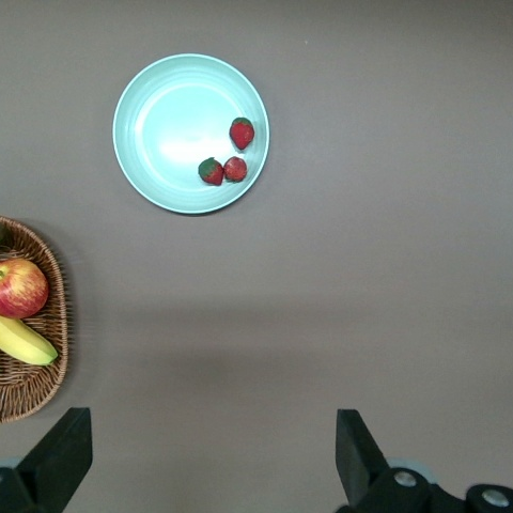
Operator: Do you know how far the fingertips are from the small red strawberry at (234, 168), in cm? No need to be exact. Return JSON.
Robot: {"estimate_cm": 40}
